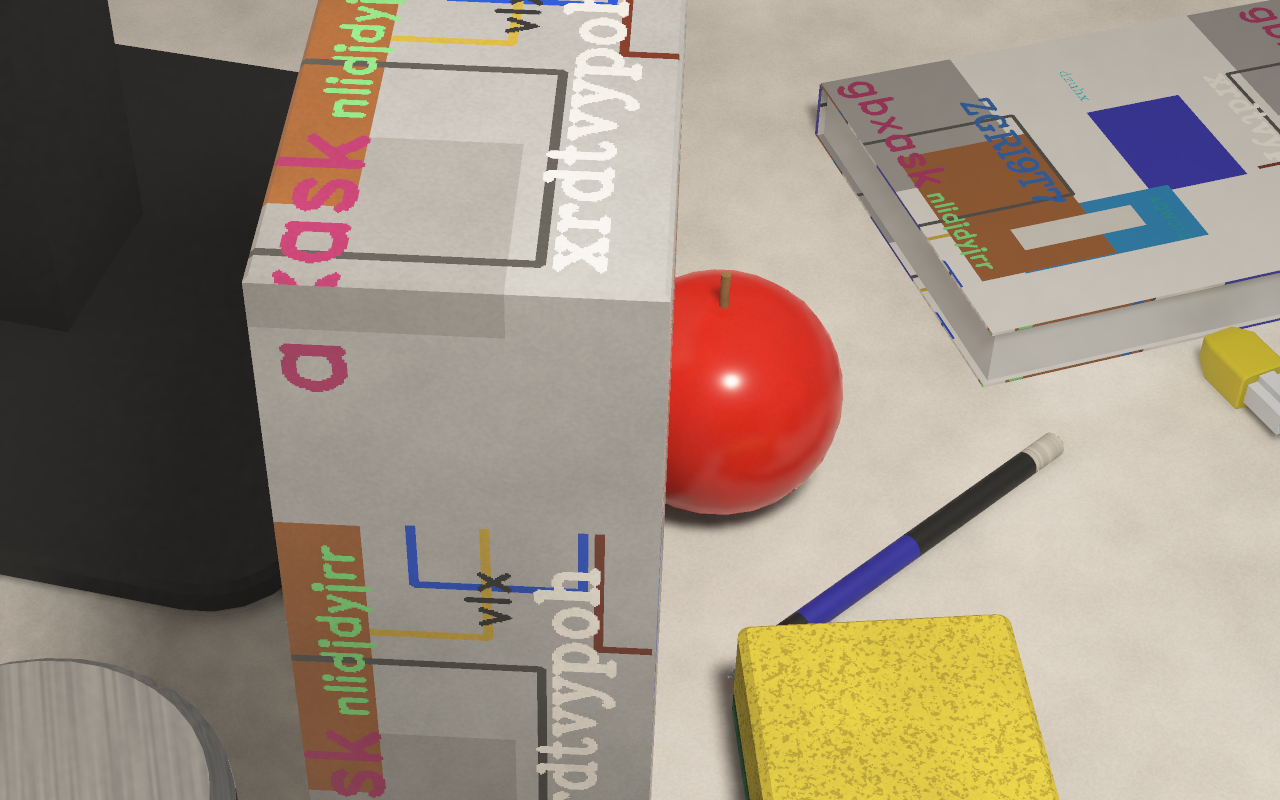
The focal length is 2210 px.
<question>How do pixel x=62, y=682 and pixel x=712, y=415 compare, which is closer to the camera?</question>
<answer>That would be pixel x=62, y=682.</answer>
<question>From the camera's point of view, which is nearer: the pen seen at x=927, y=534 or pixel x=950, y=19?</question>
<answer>That would be the pen seen at x=927, y=534.</answer>
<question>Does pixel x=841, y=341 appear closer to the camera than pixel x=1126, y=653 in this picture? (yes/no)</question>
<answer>no</answer>
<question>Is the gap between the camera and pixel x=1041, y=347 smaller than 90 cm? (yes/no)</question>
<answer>yes</answer>
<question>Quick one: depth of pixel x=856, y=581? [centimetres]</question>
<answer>Approximately 56.1 cm.</answer>
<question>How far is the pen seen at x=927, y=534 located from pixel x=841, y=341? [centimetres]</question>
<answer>It comes to 8.4 cm.</answer>
